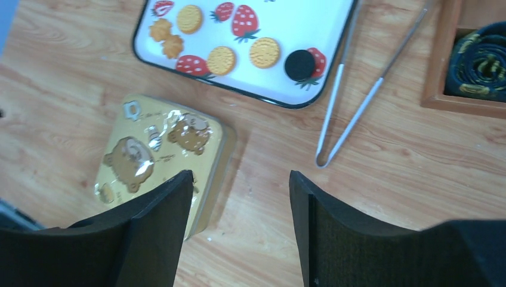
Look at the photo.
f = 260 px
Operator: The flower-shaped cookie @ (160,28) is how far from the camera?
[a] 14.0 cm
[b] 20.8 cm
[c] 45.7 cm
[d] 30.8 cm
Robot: [c]
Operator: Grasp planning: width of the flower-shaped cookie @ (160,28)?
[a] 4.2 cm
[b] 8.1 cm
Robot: [a]
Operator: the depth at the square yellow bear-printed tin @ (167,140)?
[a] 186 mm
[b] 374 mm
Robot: [b]
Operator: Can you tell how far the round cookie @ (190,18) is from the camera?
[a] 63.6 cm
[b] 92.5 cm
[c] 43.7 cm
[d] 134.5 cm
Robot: [c]
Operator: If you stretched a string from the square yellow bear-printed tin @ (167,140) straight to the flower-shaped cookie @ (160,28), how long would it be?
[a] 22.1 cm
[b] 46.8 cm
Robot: [a]
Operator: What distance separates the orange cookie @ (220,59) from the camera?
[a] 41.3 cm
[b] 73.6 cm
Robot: [a]
